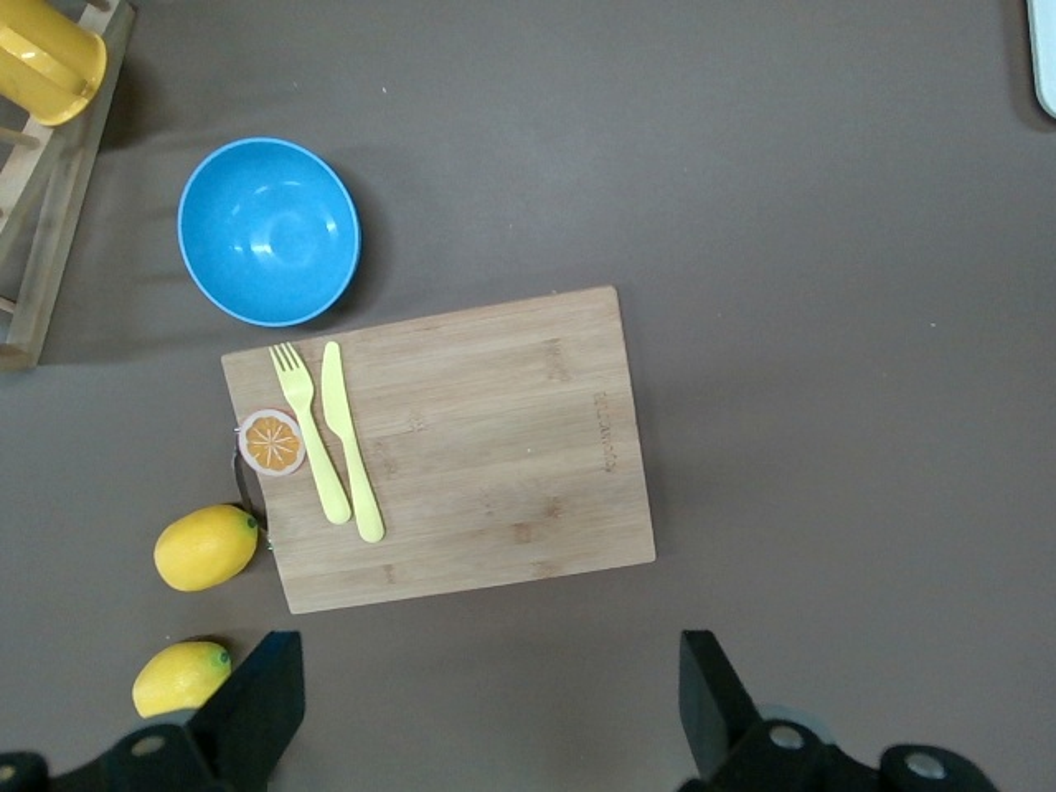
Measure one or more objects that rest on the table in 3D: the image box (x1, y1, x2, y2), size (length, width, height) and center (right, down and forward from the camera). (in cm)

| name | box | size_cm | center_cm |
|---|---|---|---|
| blue bowl | [178, 137, 361, 327] | [13.2, 12.8, 4.9] | [-19.3, -12.4, 49.8] |
| yellow lemon | [153, 505, 259, 591] | [7.5, 6.2, 5.4] | [-26.5, 12.3, 54.2] |

